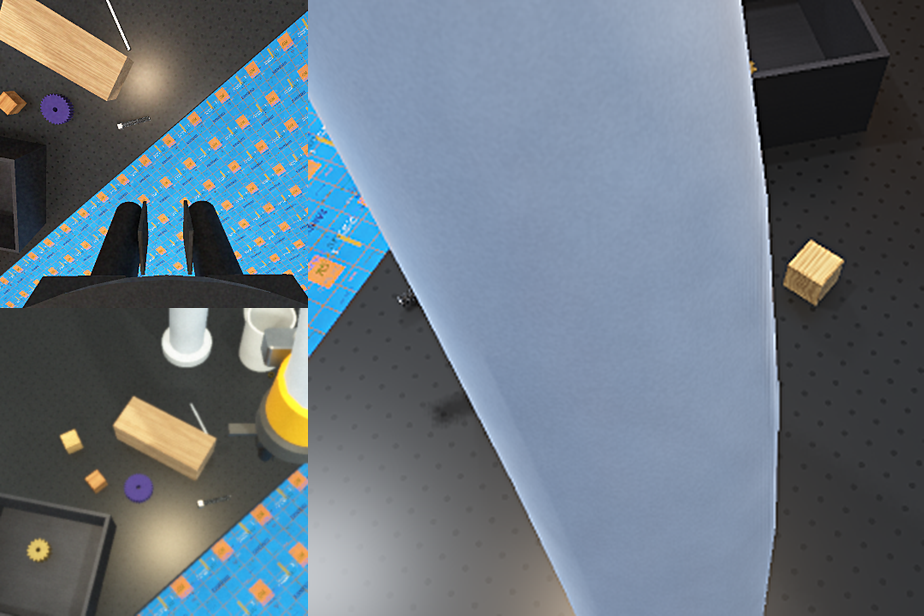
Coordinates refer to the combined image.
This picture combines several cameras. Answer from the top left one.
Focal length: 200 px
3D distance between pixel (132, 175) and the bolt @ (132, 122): 73.9 centimetres
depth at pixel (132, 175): 103.1 centimetres
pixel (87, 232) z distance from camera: 116.6 centimetres
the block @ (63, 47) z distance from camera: 24.8 centimetres
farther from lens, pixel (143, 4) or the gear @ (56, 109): the gear @ (56, 109)
